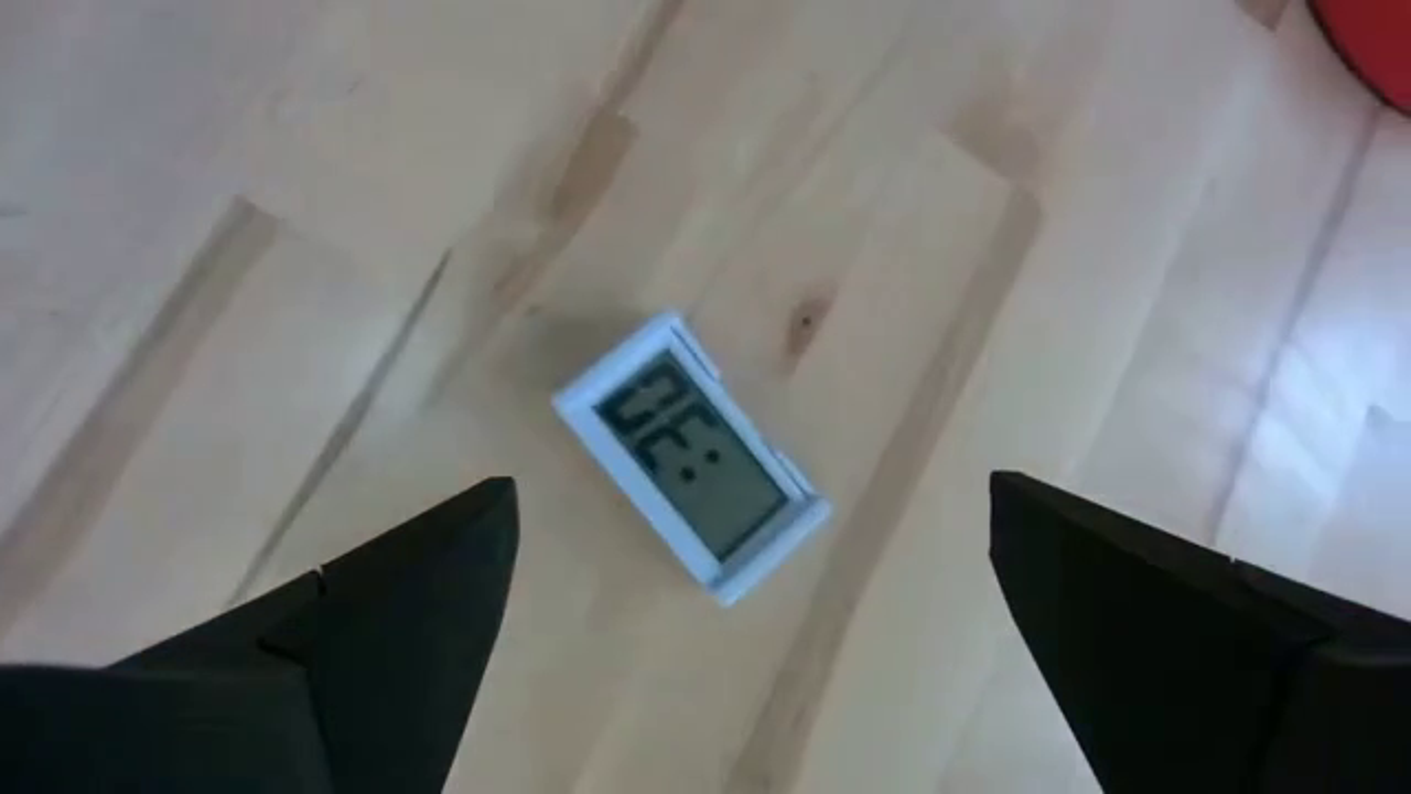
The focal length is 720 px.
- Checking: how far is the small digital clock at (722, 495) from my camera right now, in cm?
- Approx. 16.6cm.
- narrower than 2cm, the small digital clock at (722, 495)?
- No.
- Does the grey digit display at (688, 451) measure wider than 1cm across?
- Yes.
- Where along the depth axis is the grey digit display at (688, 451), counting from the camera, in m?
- Approx. 0.165m.
